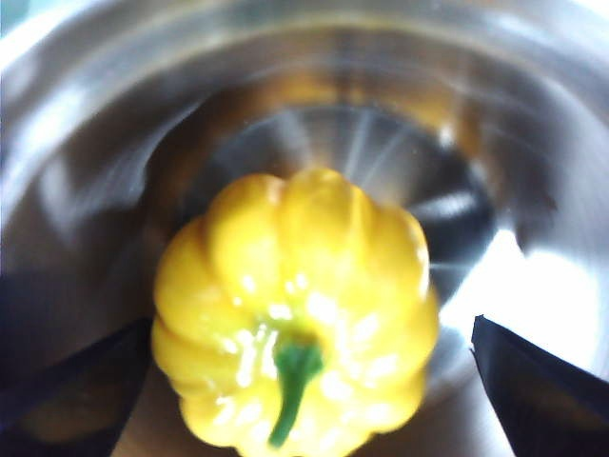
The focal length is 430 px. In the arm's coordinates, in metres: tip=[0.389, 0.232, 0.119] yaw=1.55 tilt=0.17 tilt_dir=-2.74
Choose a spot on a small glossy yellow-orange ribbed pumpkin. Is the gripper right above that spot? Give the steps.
Small glossy yellow-orange ribbed pumpkin: pixel (295, 314)
Spot straight below the gripper: (315, 330)
Offset right in the image: about -0.003 m
Offset up in the image: about 0.016 m
Image right, in the arm's axes = (cos(yaw), sin(yaw)) = (cos(1.55), sin(1.55)) = (0.021, 1.000)
Image up, in the arm's axes = (-sin(yaw), cos(yaw)) = (-1.000, 0.021)
Move = offset right * image right + offset up * image up = -0.003 * (0.021, 1.000) + 0.016 * (-1.000, 0.021) = (-0.016, -0.003) m
Target = tip + move = (0.389, 0.232) + (-0.016, -0.003) = (0.373, 0.229) m
Distance to move = sqrt((-0.016)^2 + (-0.003)^2) = 0.016 m
Lined up (within 0.02 m)? 0.016 < 0.02, so yes
